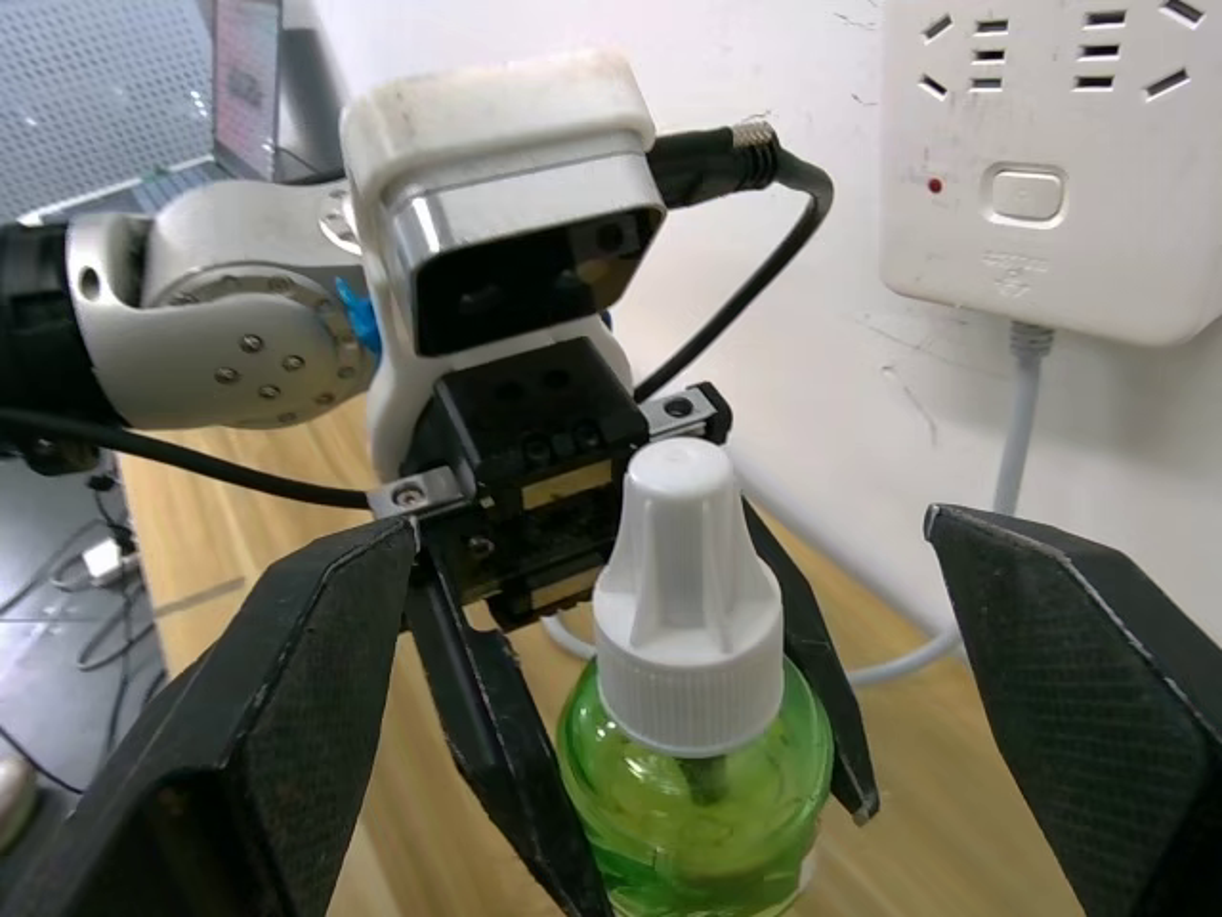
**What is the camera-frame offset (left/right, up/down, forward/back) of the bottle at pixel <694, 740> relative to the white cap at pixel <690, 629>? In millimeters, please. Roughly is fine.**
Right by 1 millimetre / down by 16 millimetres / forward by 4 millimetres.

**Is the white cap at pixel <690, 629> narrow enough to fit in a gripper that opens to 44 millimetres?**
Yes.

